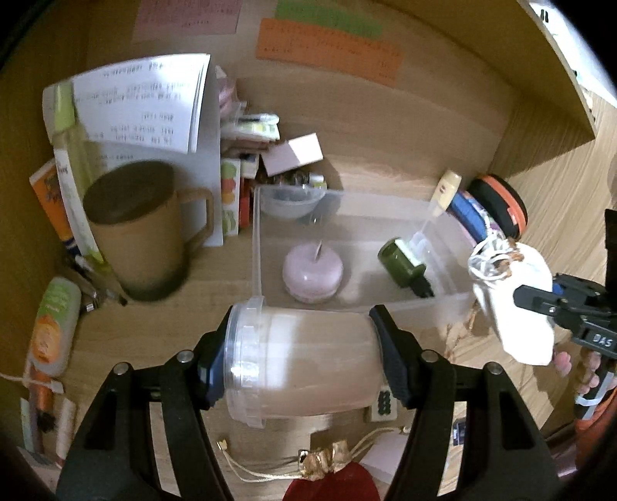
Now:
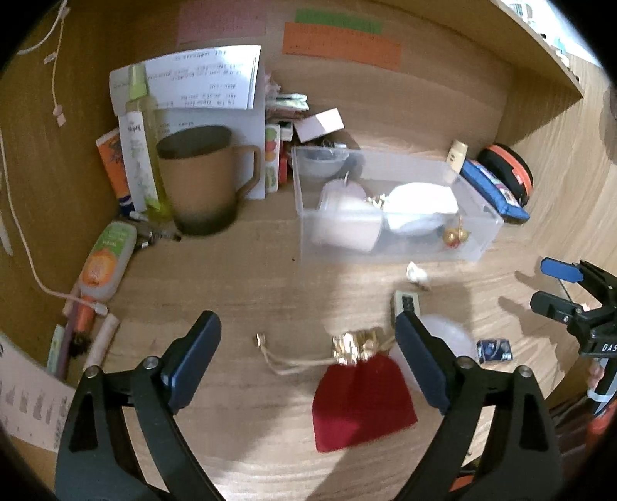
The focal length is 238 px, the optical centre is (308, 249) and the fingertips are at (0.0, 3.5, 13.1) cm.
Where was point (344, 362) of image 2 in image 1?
[311, 478]
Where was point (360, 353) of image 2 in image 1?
[328, 467]
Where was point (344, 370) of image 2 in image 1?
[312, 483]
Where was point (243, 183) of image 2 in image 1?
[194, 233]
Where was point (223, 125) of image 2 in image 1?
[166, 162]
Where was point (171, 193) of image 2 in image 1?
[108, 259]
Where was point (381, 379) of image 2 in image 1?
[351, 486]
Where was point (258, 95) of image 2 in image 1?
[208, 124]
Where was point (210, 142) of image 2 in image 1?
[145, 198]
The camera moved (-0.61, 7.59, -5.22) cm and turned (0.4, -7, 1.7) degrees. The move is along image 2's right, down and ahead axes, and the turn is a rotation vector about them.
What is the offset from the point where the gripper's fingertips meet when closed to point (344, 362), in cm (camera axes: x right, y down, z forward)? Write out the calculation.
Match in image 1: (311, 478)
Lens distortion: too large to triangulate
Depth ~ 15.7 cm
Right of the camera ~ 2.6 cm
Down from the camera ~ 8.2 cm
Offset = (right, down, depth) - fingertips = (2.6, 8.2, 15.7) - (0.0, 3.5, 13.1) = (2.6, 4.7, 2.6) cm
Would the fingertips close on that exact spot? no
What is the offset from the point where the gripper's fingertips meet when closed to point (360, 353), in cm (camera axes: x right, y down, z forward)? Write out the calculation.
Match in image 1: (328, 467)
Lens distortion: too large to triangulate
Depth ~ 16.2 cm
Right of the camera ~ 3.8 cm
Down from the camera ~ 7.7 cm
Offset = (right, down, depth) - fingertips = (3.8, 7.7, 16.2) - (0.0, 3.5, 13.1) = (3.8, 4.2, 3.1) cm
Would the fingertips close on that exact spot? no
